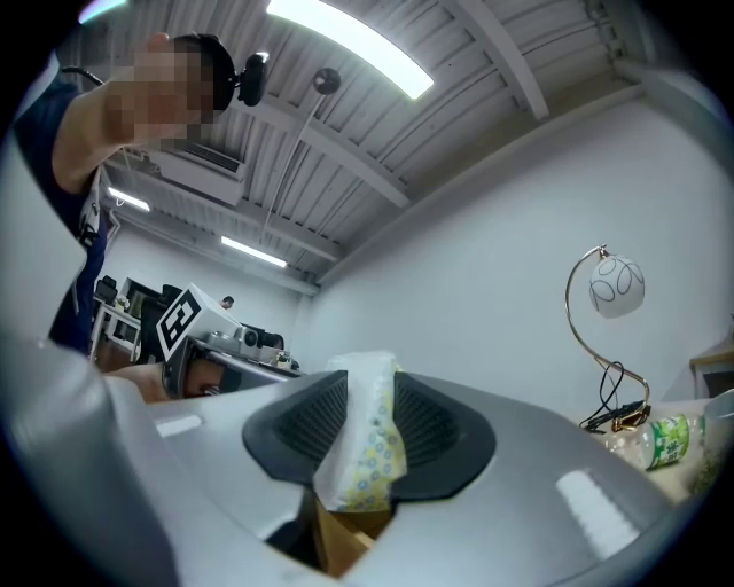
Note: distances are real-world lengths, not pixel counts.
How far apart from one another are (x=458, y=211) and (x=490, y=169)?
53.3cm

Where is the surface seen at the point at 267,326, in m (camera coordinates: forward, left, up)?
(3.625, 2.334, -0.806)

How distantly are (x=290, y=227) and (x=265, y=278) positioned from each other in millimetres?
1531

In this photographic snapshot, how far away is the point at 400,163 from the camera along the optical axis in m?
1.695

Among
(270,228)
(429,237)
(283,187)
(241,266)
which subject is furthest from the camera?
(241,266)

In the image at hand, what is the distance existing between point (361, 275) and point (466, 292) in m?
1.560

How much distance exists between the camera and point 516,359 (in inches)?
30.98

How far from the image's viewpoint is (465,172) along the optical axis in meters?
1.342

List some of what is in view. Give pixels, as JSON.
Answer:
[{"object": "pack", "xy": [365, 441]}, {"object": "box", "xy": [343, 539]}]

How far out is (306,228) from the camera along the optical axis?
2883mm

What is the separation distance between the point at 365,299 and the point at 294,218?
186.6 centimetres

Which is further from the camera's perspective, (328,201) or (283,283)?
(283,283)

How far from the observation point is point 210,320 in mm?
127

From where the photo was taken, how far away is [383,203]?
2.285 meters

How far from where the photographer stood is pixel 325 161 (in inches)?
68.99

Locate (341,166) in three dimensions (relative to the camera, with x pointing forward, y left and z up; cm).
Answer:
(181.9, 33.7, 150.7)

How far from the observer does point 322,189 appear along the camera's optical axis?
2.141 m

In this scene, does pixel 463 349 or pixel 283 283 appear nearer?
pixel 463 349
